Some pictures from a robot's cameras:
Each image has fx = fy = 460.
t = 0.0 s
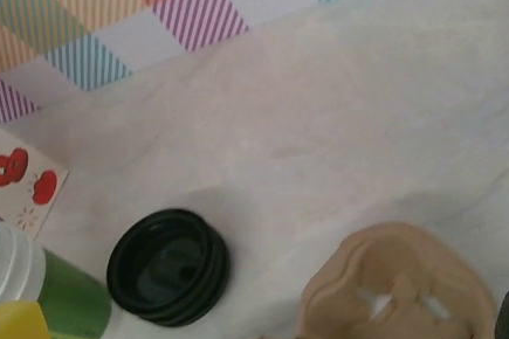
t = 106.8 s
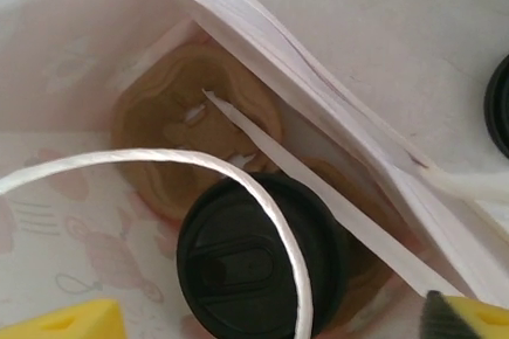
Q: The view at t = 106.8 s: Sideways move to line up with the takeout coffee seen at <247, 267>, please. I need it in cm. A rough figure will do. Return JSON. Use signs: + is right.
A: {"right_cm": -1}
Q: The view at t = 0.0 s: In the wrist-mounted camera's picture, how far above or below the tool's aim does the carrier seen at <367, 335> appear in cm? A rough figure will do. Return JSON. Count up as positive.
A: {"up_cm": -17}
